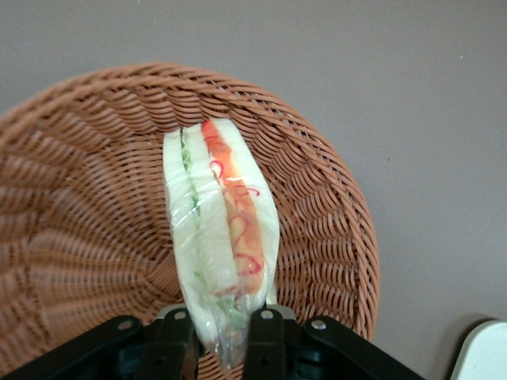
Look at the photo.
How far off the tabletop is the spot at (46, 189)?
Its height is 17 millimetres.

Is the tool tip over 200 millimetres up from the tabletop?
Nope

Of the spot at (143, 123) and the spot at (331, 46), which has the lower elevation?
The spot at (331, 46) is lower.

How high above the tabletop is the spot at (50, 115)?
It's 51 millimetres up.

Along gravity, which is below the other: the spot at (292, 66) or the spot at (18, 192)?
The spot at (292, 66) is lower.

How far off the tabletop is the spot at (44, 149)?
Its height is 36 millimetres.

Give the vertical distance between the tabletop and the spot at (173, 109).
It's 34 millimetres up.

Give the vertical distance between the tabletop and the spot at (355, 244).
It's 58 millimetres up.

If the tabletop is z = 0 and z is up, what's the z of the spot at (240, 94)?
It's 53 millimetres up.

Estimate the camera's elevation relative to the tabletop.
It's 256 millimetres up.

